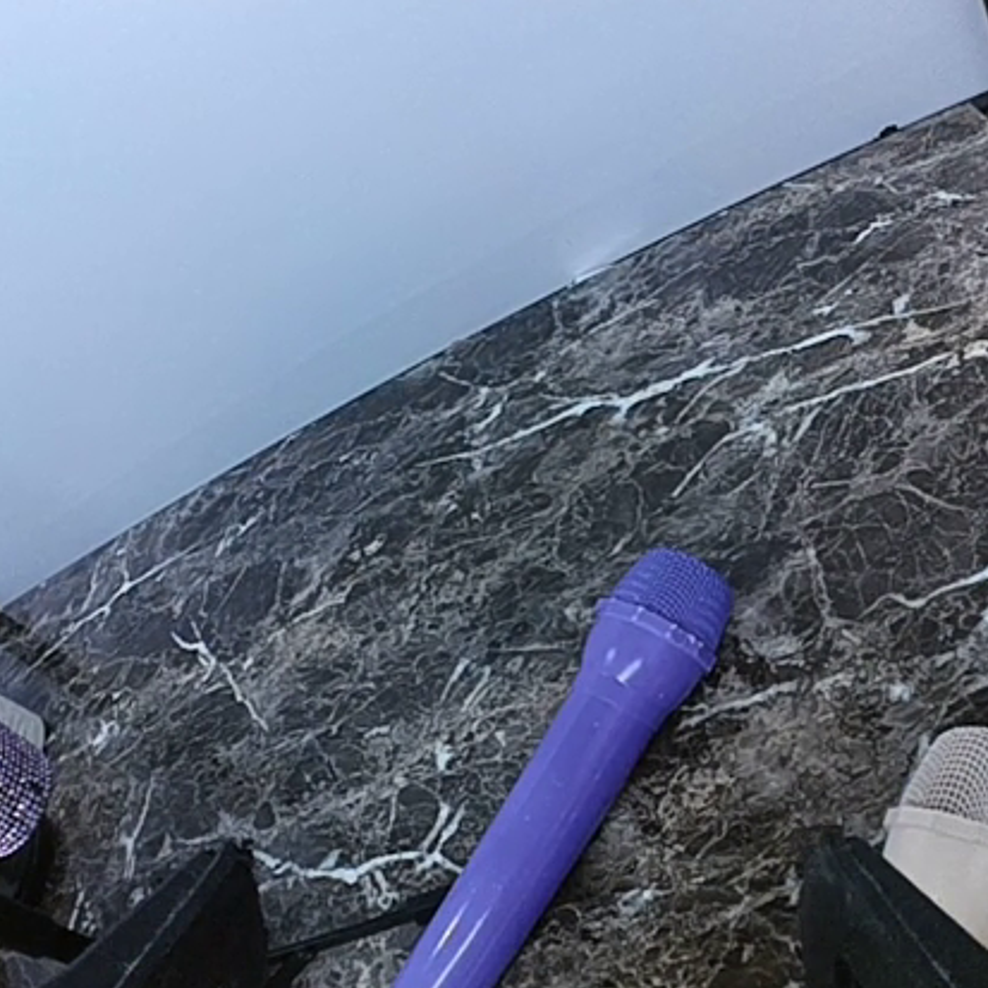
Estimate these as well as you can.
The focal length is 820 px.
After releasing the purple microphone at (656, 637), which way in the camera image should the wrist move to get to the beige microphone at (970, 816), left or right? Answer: Right
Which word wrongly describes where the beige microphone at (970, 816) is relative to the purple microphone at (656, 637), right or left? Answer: Left
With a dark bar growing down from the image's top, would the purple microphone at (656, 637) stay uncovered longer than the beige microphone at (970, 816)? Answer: No
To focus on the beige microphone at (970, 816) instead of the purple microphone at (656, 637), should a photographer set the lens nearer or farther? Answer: Nearer
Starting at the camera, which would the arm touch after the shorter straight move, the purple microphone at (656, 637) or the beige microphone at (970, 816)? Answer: The beige microphone
